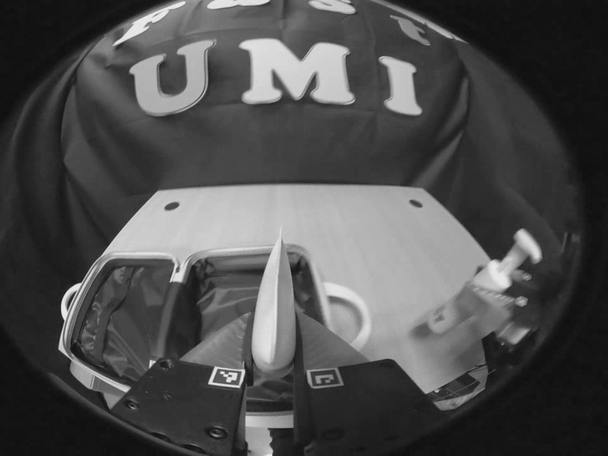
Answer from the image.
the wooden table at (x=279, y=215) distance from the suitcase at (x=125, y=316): 462 millimetres
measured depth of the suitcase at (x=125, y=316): 215 millimetres
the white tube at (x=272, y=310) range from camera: 99 millimetres
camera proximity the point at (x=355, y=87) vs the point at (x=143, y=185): the point at (x=355, y=87)
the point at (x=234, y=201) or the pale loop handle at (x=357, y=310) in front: the pale loop handle at (x=357, y=310)
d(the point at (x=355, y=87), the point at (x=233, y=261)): 653 millimetres
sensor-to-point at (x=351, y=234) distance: 500 millimetres
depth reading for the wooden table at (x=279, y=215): 551 millimetres
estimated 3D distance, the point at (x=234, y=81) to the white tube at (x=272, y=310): 632 millimetres
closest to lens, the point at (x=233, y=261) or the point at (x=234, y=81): the point at (x=233, y=261)
